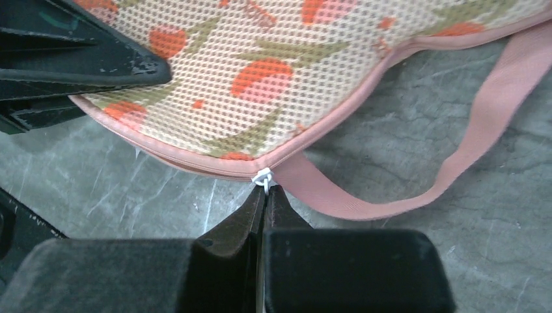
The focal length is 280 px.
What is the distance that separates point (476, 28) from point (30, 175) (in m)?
0.392

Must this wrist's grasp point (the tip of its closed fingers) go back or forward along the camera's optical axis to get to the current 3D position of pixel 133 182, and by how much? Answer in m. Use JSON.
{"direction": "forward", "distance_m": 0.083}

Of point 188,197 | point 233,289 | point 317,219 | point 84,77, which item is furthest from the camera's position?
point 188,197

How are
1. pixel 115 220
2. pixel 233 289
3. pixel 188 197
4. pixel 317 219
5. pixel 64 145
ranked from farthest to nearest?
1. pixel 64 145
2. pixel 115 220
3. pixel 188 197
4. pixel 317 219
5. pixel 233 289

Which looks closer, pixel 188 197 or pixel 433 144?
pixel 433 144

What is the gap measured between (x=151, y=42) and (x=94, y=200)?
0.568 ft

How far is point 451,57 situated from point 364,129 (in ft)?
0.188

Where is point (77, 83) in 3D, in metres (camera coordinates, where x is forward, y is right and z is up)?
(0.130, -0.095, 0.033)

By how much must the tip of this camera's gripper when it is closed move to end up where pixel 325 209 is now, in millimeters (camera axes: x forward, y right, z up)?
(3, 30, -11)

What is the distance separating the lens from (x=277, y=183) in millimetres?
139

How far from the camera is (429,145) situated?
151mm

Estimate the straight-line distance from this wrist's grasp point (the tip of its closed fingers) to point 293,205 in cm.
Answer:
3.6

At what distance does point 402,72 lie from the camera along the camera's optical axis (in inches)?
6.14

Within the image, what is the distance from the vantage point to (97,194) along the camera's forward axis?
250 mm

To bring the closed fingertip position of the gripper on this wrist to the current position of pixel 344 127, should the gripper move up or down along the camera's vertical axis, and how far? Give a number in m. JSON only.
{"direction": "up", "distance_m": 0.035}

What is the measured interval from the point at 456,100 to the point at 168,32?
6.11 inches

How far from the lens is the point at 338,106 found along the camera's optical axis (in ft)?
0.429

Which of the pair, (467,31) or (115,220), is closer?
(467,31)

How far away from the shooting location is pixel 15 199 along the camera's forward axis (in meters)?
0.301

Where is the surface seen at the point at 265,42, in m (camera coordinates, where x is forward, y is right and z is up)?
(0.136, -0.008, 0.055)

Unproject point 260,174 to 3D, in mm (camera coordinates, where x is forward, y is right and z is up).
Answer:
(129, -10, -9)

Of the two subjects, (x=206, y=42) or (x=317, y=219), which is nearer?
(x=206, y=42)

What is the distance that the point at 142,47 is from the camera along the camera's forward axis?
0.145m

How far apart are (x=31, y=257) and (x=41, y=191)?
1.074 ft

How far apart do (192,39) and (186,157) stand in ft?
0.203

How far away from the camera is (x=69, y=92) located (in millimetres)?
134

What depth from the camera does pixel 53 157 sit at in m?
0.273
